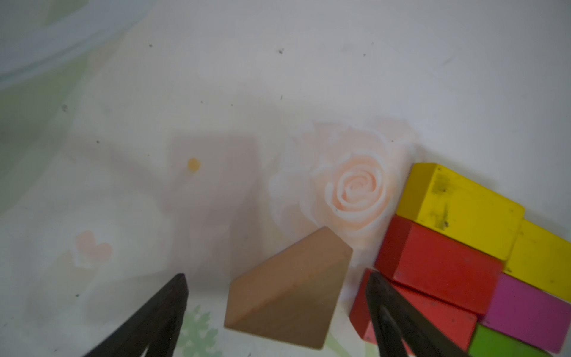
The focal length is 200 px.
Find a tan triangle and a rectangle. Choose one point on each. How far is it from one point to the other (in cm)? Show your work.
Tan triangle: at (282, 298), depth ~ 8.2 cm
Rectangle: at (445, 201), depth ~ 10.3 cm
Offset in the image plane ~ 9.1 cm
Depth offset = 10.3 - 8.2 = 2.1 cm
Straight-line distance = sqrt(offset in the image plane**2 + depth offset**2) = sqrt(9.1**2 + 2.1**2) = 9.3 cm
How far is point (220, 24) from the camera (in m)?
0.099
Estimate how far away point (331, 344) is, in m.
0.114
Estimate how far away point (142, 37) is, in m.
0.095
